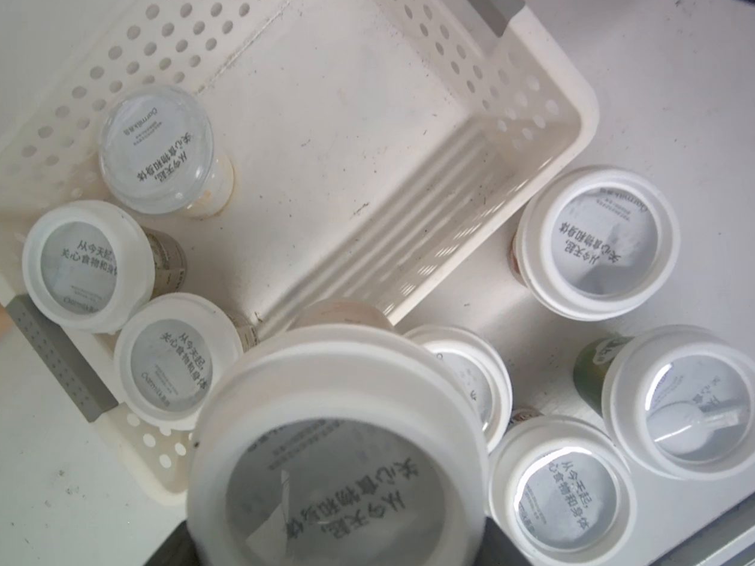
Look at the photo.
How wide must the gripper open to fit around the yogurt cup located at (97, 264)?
7.2 cm
